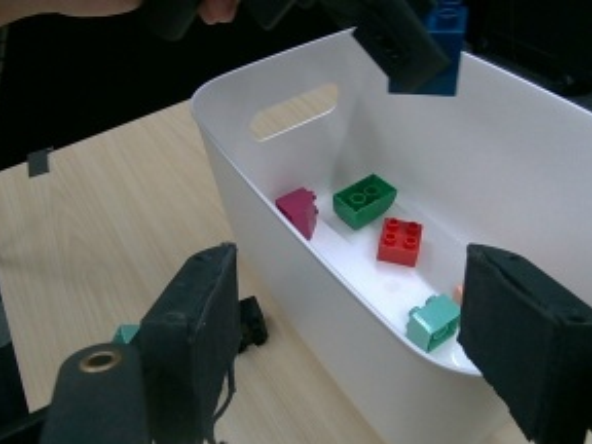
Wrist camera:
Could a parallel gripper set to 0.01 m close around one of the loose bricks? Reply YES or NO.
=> NO
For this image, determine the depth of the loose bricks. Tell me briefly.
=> Looks like 0.358 m.
